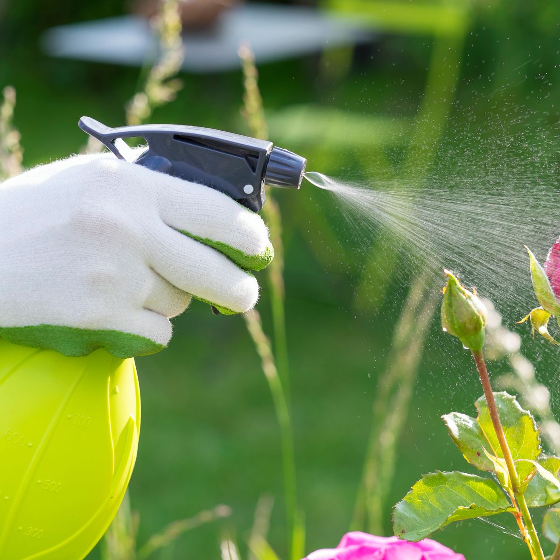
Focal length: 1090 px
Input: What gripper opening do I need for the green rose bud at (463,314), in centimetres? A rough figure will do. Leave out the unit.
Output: 2
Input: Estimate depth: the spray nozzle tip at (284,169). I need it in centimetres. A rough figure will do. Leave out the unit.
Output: 64
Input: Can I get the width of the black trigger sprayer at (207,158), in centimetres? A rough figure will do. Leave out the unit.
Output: 3
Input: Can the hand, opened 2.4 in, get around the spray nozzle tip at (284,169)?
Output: Yes
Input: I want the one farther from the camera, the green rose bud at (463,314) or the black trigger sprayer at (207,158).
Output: black trigger sprayer
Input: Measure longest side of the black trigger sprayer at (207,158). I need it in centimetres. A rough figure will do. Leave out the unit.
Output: 13
